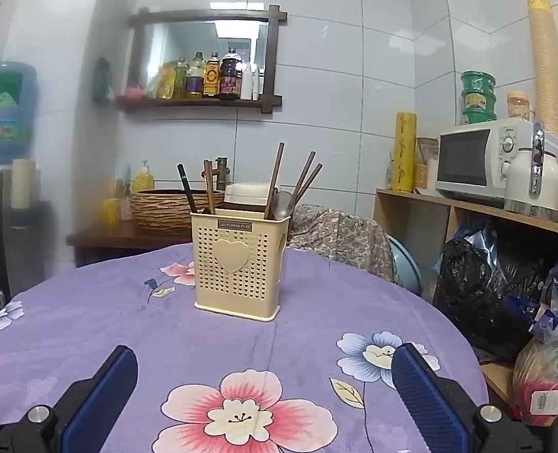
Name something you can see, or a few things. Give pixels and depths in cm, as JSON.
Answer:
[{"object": "cream perforated utensil holder", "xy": [239, 267], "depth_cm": 45.9}, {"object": "kettle", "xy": [532, 181], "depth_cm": 56.4}, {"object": "purple flowered cloth", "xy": [181, 336], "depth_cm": 39.4}, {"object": "metal spoon", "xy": [283, 205], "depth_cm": 49.1}]

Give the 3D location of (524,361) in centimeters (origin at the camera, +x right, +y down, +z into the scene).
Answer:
(53.5, 27.1, 48.3)

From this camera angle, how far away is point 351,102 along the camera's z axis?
1447 mm

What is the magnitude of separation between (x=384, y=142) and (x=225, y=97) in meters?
0.790

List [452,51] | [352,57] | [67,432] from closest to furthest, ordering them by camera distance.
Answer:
1. [67,432]
2. [452,51]
3. [352,57]

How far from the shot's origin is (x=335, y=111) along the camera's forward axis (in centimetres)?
144.8

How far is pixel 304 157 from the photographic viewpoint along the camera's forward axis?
4.826 ft

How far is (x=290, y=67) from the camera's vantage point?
1.396 meters

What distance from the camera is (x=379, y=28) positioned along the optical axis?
1.390 metres

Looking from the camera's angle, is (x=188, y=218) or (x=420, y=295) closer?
(x=188, y=218)

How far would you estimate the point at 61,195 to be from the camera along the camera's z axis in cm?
100.1

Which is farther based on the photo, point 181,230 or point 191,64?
point 191,64

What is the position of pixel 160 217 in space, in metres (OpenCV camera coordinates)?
(-0.404, -0.036, 1.033)

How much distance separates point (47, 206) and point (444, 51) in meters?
1.778

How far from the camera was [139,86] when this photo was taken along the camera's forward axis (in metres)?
1.298

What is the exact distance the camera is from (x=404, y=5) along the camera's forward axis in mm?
1371

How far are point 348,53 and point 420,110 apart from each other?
17.84 inches

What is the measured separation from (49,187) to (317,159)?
118.0cm
